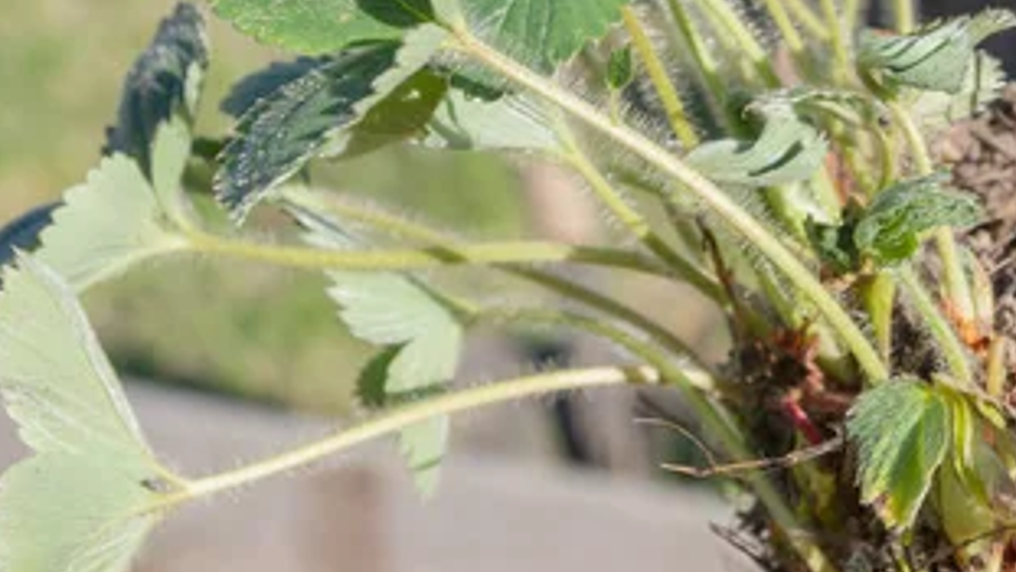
1. Distance of pixel (109, 518) from the lens in centimeters? Format: JSON
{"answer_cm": 43.8}
2. Which is nearer to us in this shot, pixel (788, 423) or pixel (504, 34)? Format: JSON
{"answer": "pixel (504, 34)"}
3. Would the green leaf seen at (53, 491) be more than 65 centimetres from the camera in this shot? Format: JSON
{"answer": false}
4. Could you estimate how far the plant stem seen at (416, 413) is from the camera in centimeters? Format: JSON
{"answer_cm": 45.9}
5. Find the depth of pixel (991, 433). Use centimeters. Format: JSON
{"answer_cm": 44.6}
6. I'd like to know the distance between the green leaf seen at (53, 491) and the plant stem seen at (416, 413). Use centimeters. Format: JSON
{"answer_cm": 5.9}
